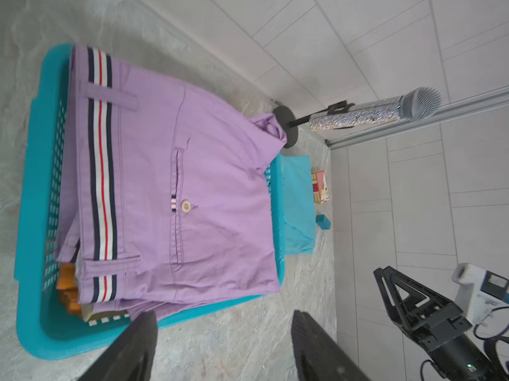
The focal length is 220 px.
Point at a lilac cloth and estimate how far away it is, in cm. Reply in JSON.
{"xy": [161, 148], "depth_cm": 25.1}
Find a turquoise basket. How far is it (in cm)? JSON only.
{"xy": [56, 335], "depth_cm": 17.8}
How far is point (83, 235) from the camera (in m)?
0.183
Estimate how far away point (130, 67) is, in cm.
22.1
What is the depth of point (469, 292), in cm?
31.2
